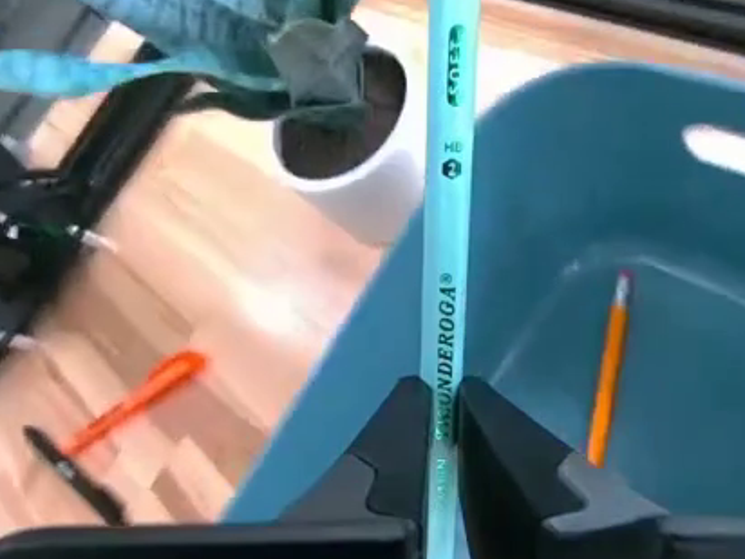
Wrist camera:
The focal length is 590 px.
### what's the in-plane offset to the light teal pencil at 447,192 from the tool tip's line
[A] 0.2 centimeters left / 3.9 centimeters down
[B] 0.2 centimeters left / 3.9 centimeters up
B

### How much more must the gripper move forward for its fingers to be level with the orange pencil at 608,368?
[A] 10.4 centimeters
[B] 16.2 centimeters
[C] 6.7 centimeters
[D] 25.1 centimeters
B

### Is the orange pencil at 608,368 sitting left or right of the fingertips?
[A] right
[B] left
A

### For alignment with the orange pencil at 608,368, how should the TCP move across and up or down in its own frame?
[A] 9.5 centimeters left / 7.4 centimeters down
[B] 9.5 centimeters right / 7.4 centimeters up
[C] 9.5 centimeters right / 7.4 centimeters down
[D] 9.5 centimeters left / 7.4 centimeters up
C

